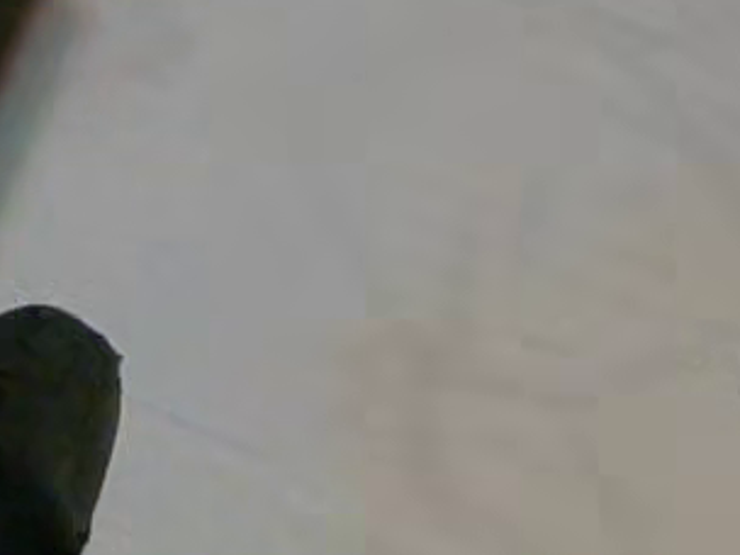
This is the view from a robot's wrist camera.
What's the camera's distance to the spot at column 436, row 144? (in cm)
Estimated at 28.5 cm.
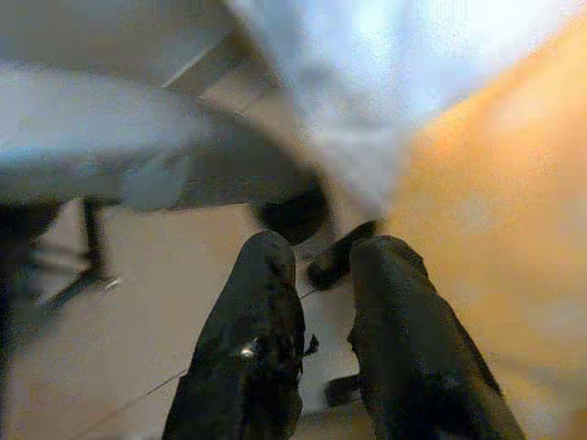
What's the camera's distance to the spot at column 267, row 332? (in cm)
Estimated at 6.3 cm.
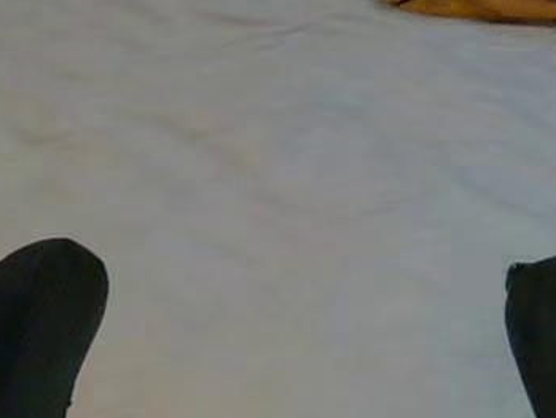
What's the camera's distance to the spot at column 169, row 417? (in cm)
Estimated at 31.3 cm.
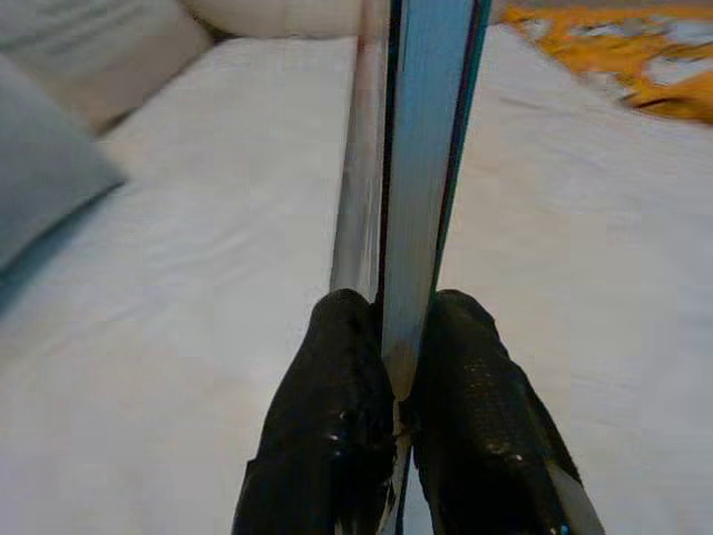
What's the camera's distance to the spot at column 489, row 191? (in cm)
Estimated at 50.5 cm.
